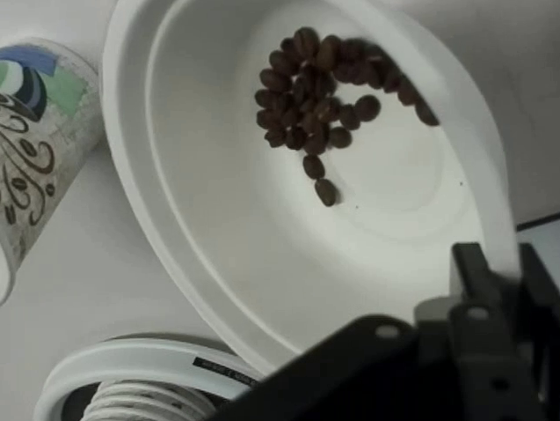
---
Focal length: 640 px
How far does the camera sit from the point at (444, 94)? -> 13.9 centimeters.
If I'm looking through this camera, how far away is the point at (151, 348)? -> 43.9 centimeters.
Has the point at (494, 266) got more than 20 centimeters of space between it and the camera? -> No.
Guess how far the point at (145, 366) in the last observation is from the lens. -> 43.4 centimeters.
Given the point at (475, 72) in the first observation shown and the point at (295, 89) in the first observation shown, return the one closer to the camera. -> The point at (295, 89) in the first observation shown.
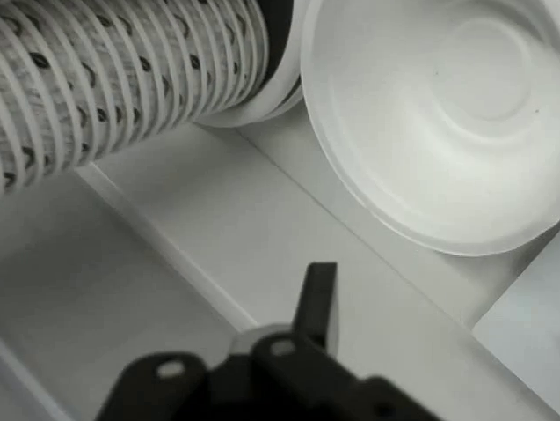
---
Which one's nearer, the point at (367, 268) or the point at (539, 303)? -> The point at (539, 303).
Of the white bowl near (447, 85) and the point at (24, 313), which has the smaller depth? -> The white bowl near (447, 85).
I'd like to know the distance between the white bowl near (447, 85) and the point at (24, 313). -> 26.4 centimeters.
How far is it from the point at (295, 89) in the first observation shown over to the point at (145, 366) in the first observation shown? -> 27.1 centimeters.
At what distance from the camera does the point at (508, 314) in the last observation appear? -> 36.9 centimeters.
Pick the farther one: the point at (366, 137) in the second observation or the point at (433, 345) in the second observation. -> The point at (433, 345) in the second observation.
